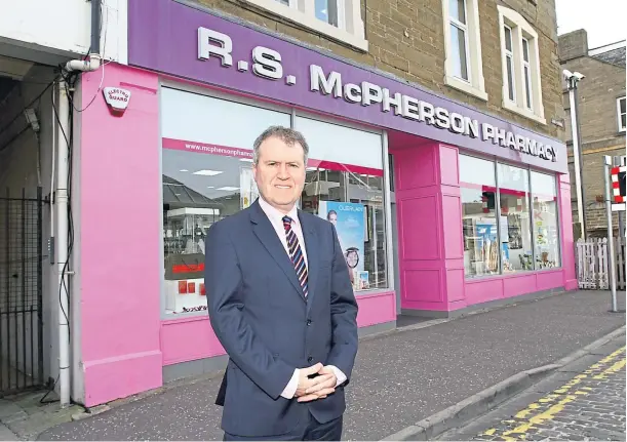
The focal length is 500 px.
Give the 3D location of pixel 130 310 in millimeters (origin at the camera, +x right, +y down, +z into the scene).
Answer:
(-1868, 913, 5113)

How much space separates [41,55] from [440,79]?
283 inches

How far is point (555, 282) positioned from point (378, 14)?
8789 millimetres

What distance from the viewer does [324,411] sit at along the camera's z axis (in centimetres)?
205

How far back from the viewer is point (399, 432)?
389 centimetres

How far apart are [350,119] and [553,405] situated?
4900 millimetres

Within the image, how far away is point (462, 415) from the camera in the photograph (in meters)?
4.39

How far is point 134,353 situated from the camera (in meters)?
5.09

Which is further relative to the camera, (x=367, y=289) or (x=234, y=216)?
(x=367, y=289)

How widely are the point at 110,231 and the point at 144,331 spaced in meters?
1.10

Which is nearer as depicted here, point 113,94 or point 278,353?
point 278,353

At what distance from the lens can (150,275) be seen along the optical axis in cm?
531

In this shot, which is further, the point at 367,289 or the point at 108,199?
the point at 367,289

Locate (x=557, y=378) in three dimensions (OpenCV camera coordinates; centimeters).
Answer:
(275, 178, 564)

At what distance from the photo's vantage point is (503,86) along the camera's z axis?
11.8 meters

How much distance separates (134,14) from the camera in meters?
5.32

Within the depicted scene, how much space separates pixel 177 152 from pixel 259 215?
4.00m

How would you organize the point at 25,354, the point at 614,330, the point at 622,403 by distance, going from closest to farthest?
the point at 622,403
the point at 25,354
the point at 614,330

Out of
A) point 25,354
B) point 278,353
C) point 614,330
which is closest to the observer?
point 278,353

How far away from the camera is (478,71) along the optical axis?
35.8 feet

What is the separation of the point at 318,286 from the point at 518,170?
38.0 ft

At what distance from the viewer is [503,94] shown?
11.8m

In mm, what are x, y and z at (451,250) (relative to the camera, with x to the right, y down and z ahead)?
(2664, 577, 9688)
